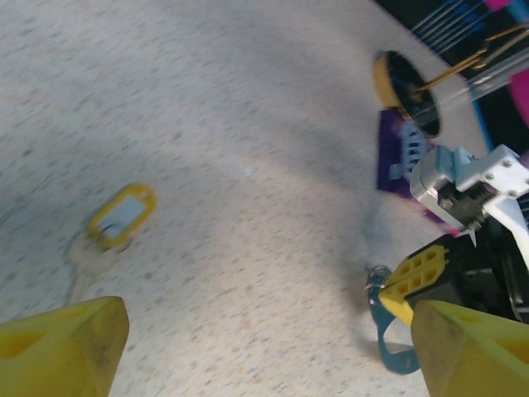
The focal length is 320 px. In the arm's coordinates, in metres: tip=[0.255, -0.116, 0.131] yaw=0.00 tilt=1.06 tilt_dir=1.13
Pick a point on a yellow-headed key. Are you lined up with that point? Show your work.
Yellow-headed key: at (122, 215)
Going straight down, the gripper lands at: (137, 329)
Gap right in the image ≈ -0.021 m
Gap up in the image ≈ 0.065 m
Image right, in the arm's axes = (cos(yaw), sin(yaw)) = (cos(0.00), sin(0.00)) = (1.000, 0.000)
Image up, in the arm's axes = (-sin(yaw), cos(yaw)) = (0.000, 1.000)
Move = gap right × image right + gap up × image up = -0.021 × (1.000, 0.000) + 0.065 × (0.000, 1.000) = (-0.021, 0.065) m
New position = tip + move = (0.255, -0.116) + (-0.021, 0.065) = (0.234, -0.051) m
Distance to move = √((-0.021)² + 0.065²) = 0.068 m
Lined up (within 0.02 m)? 0.068 ≥ 0.02, so no
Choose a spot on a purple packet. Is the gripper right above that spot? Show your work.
Purple packet: at (405, 157)
Going straight down, the gripper lands at: (137, 329)
Gap right in the image ≈ 0.285 m
Gap up in the image ≈ 0.210 m
Image right, in the arm's axes = (cos(yaw), sin(yaw)) = (cos(0.00), sin(0.00)) = (1.000, 0.000)
Image up, in the arm's axes = (-sin(yaw), cos(yaw)) = (0.000, 1.000)
Move = gap right × image right + gap up × image up = 0.285 × (1.000, 0.000) + 0.210 × (0.000, 1.000) = (0.285, 0.210) m
New position = tip + move = (0.255, -0.116) + (0.285, 0.210) = (0.540, 0.094) m
Distance to move = √(0.285² + 0.210²) = 0.354 m
Lined up (within 0.02 m)? 0.354 ≥ 0.02, so no
